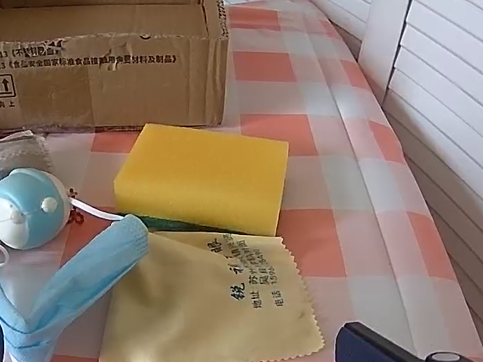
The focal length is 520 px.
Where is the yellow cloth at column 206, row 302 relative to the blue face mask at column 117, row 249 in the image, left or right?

right

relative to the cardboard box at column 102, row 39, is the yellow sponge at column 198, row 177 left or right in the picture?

right

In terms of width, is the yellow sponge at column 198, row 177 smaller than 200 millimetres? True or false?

true

